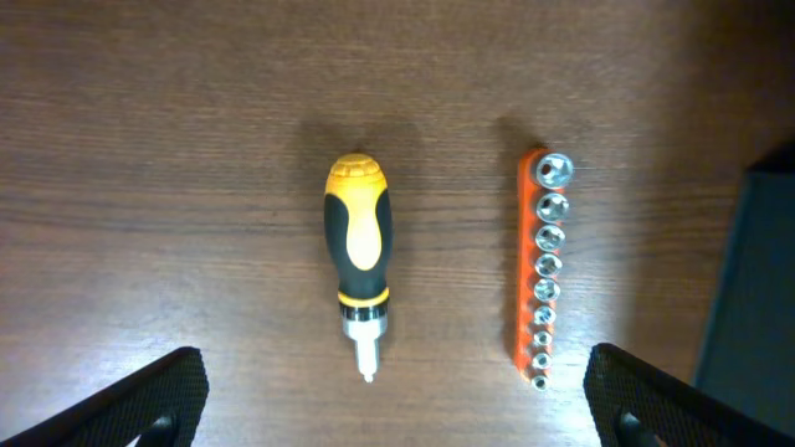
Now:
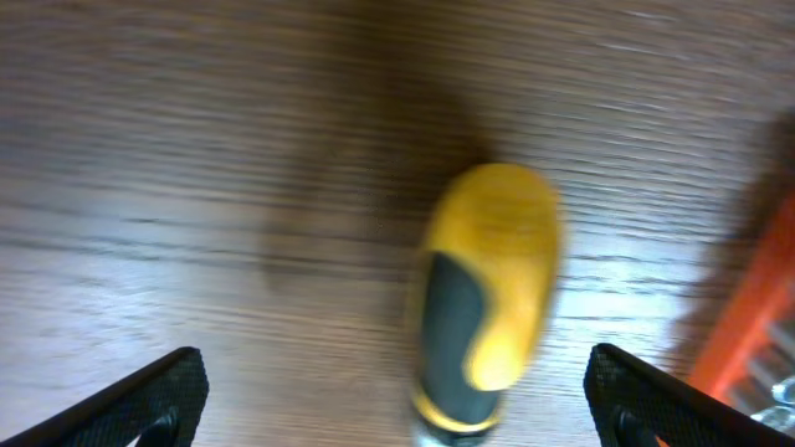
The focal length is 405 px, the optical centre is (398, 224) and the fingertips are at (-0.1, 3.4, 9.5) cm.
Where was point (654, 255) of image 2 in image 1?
[463, 204]
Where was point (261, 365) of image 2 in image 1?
[254, 300]
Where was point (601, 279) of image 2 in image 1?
[440, 223]
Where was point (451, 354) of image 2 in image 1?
[342, 249]
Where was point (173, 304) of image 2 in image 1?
[197, 260]
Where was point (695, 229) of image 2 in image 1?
[479, 186]
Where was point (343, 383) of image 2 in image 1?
[303, 309]
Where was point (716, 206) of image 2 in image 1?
[485, 172]
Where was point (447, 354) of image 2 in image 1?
[340, 248]
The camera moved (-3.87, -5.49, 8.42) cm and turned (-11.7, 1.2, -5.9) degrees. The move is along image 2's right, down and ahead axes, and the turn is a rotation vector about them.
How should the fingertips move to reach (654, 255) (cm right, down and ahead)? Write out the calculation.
Same point in image 1: (463, 204)
Lens distortion: small
Corrected for the turn = (463, 204) rotated by (11.7, -1.2, 5.9) degrees = (462, 126)
Parallax in x = 462 − 654 = -192 px
Pixels from centre = 462 − 398 = 64 px
Depth = (focal length × move right − pixels from centre × move ahead) ÷ parallax = (405 × (-3.87) − 64 × 8.42) ÷ (-192) = (-1567.35 − 538.88) ÷ (-192) = -2106.23 ÷ (-192) = 11.0 cm
Right of the camera = (x − centre x) × depth ÷ focal length = (654 − 398) × 11.0 ÷ 405 = 7.0 cm
Down from the camera = (y − centre y) × depth ÷ focal length = (255 − 224) × 11.0 ÷ 405 = 0.8 cm
Offset = (right, down, depth) − fingertips = (7.0, 0.8, 11.0) − (-0.1, 3.4, 9.5) = (7.1, -2.6, 1.5) cm
Between the fingers? no
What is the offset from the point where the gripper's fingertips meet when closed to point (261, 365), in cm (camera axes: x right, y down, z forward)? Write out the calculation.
Same point in image 1: (254, 300)
Lens distortion: small
Corrected for the turn = (254, 300) rotated by (11.7, -1.2, 5.9) degrees = (244, 201)
Parallax in y = 201 − 365 = -164 px
Pixels from centre = 201 − 224 = -23 px
Depth = (focal length × move down − pixels from centre × move ahead) ÷ parallax = (405 × (-5.49) − (-23) × 8.42) ÷ (-164) = (-2223.45 − (-193.66)) ÷ (-164) = -2029.79 ÷ (-164) = 12.4 cm
Right of the camera = (x − centre x) × depth ÷ focal length = (261 − 398) × 12.4 ÷ 405 = -4.2 cm
Down from the camera = (y − centre y) × depth ÷ focal length = (365 − 224) × 12.4 ÷ 405 = 4.3 cm
Offset = (right, down, depth) − fingertips = (-4.2, 4.3, 12.4) − (-0.1, 3.4, 9.5) = (-4.1, 0.9, 2.9) cm
Between the fingers? no
